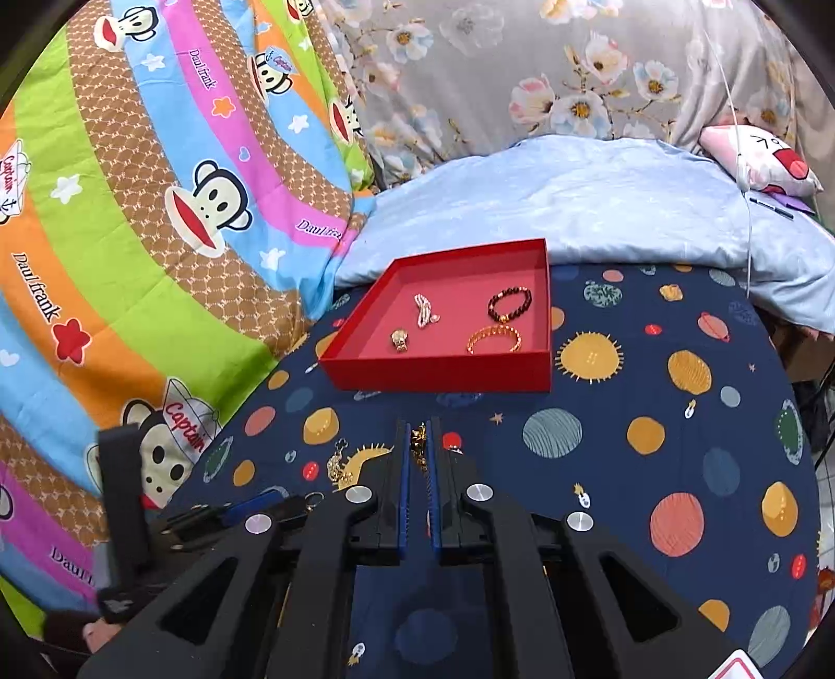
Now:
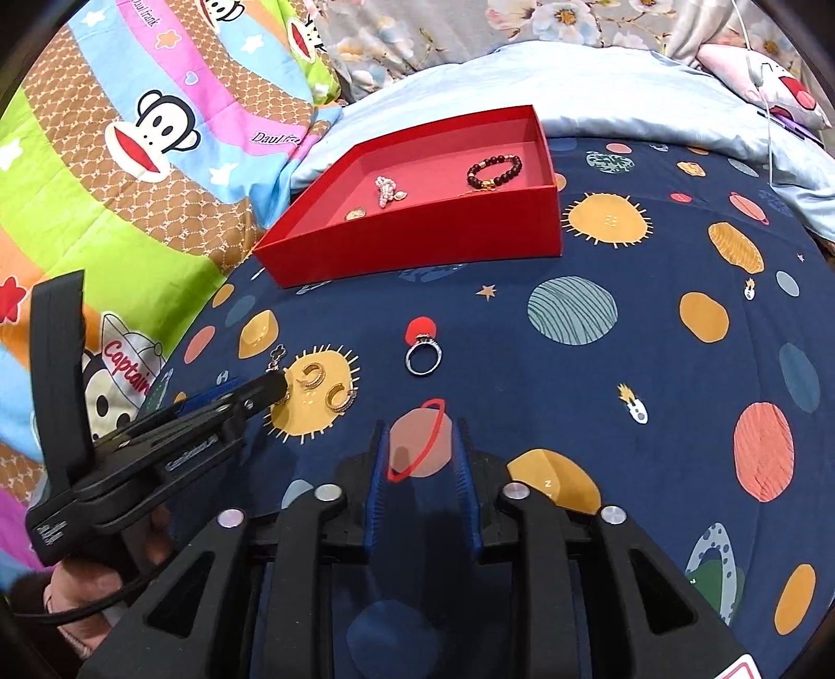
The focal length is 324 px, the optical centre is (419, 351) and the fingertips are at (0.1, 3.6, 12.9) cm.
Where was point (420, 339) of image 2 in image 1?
[451, 449]
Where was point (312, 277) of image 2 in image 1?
[366, 386]
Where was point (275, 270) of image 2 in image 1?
[335, 376]
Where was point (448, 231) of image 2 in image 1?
[472, 374]
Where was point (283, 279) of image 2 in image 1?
[340, 383]
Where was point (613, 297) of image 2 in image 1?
[581, 424]
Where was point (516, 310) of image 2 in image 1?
[515, 433]
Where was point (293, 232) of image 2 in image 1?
[351, 350]
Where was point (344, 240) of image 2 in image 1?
[395, 368]
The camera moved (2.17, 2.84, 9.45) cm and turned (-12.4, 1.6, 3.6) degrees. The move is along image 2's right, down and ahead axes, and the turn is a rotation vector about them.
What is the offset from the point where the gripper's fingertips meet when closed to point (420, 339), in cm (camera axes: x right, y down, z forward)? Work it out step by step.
Same point in image 1: (451, 449)
Lens distortion: too large to triangulate
Depth by eye ≈ 18.3 cm
Right of the camera = (x - centre x) × depth / focal length = (420 - 419) × 18.3 / 324 = 0.1 cm
Down from the camera = (y - centre y) × depth / focal length = (339 - 351) × 18.3 / 324 = -0.7 cm
From the fingertips = (right, down, depth) - fingertips = (0.1, -0.7, 18.3) - (0.1, 3.6, 12.9) = (0.0, -4.3, 5.4) cm
Between the fingers? no
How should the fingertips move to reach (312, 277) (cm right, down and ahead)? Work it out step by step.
Same point in image 1: (366, 386)
Lens distortion: too large to triangulate
Depth by eye ≈ 25.2 cm
Right of the camera ≈ -8.8 cm
Down from the camera ≈ -6.1 cm
From the fingertips = (right, down, depth) - fingertips = (-8.8, -6.1, 25.2) - (0.1, 3.6, 12.9) = (-8.9, -9.7, 12.3) cm
Between the fingers? no
